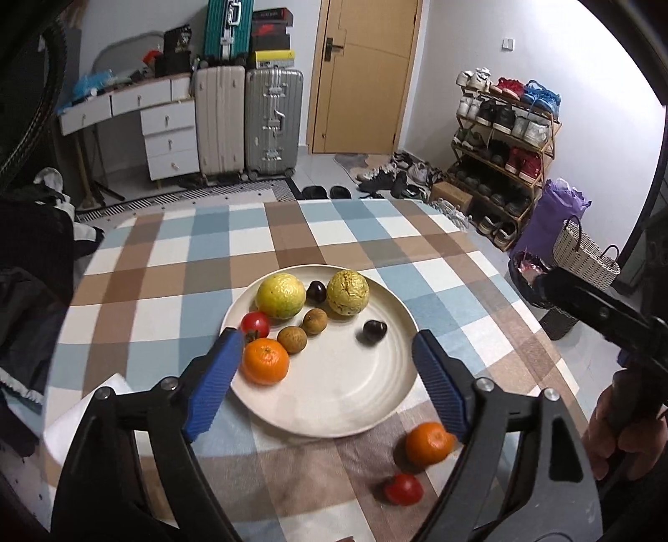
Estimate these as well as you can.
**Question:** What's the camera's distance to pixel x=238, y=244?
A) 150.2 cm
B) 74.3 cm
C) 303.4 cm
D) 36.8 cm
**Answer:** D

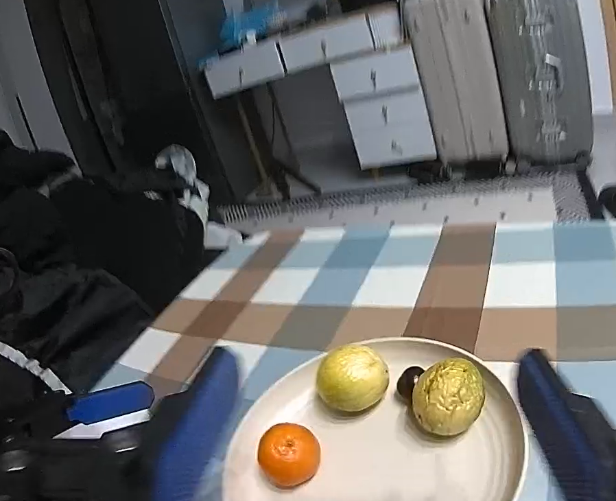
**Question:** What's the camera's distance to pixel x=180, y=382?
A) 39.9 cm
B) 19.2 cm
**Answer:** A

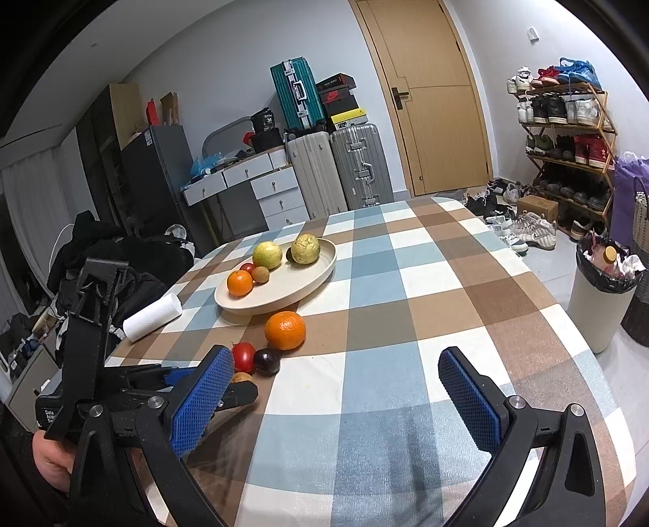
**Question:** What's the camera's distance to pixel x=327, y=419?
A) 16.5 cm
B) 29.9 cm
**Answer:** A

